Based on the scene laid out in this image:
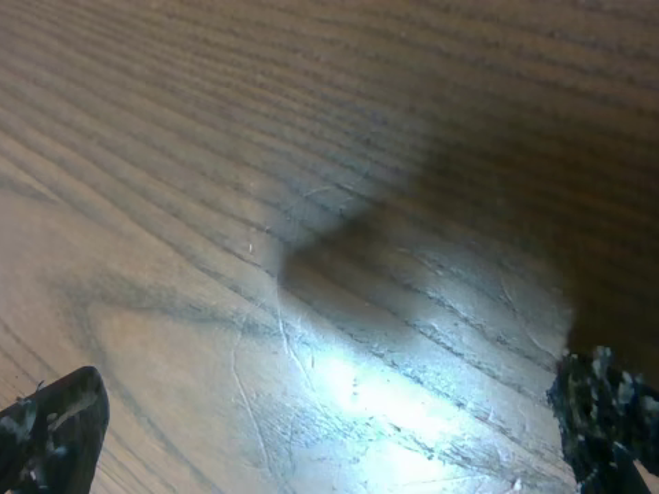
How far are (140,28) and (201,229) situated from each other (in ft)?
0.214

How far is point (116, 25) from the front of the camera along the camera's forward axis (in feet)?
0.457

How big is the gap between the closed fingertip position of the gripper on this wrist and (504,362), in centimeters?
4.7

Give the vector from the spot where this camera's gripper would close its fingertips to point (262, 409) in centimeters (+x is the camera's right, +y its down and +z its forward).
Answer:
(-1.8, 1.7, 4.7)

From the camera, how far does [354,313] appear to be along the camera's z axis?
0.122 meters

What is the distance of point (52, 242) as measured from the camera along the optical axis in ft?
0.560

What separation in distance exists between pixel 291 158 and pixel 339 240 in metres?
0.026

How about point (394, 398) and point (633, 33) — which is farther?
point (394, 398)

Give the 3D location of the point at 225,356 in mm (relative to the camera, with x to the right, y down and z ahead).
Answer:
(-34, 35, 144)

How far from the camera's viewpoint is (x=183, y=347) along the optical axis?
0.151 meters

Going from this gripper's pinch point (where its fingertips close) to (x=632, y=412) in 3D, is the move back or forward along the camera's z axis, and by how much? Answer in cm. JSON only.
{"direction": "back", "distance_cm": 2.2}

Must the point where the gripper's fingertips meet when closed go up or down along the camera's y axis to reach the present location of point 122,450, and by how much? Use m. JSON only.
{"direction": "down", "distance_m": 0.047}

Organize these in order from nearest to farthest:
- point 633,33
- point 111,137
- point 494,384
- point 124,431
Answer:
point 633,33 < point 494,384 < point 111,137 < point 124,431

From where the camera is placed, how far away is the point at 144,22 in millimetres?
134

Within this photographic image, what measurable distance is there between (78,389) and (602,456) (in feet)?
0.327

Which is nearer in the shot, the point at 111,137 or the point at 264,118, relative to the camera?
the point at 264,118

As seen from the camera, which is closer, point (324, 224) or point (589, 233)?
point (589, 233)

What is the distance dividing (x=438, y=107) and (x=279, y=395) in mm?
95

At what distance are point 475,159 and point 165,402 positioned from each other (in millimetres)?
133

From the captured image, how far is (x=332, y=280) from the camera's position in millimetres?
123

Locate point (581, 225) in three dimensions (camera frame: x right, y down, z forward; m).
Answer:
(0.054, -0.005, 0.096)

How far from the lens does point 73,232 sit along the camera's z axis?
0.541ft

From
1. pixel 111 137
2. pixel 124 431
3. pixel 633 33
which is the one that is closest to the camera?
pixel 633 33

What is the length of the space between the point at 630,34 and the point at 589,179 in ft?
0.092

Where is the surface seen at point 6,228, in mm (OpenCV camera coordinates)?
(-136, -8, 182)

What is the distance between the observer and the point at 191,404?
0.507 ft

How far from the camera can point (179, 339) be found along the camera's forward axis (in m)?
0.151
